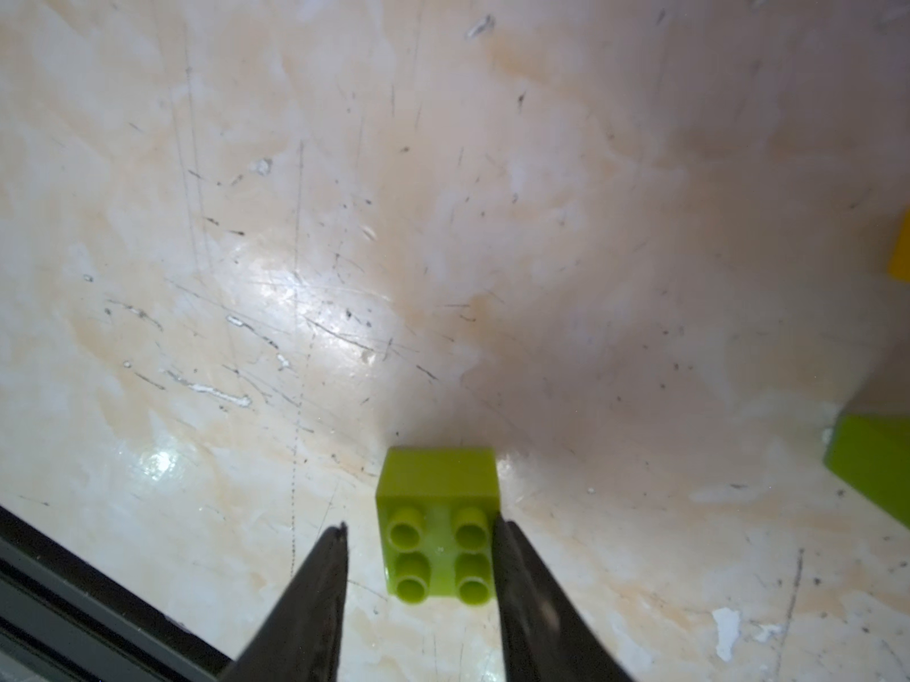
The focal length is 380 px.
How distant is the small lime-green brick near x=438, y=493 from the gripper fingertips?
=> 0.5 inches
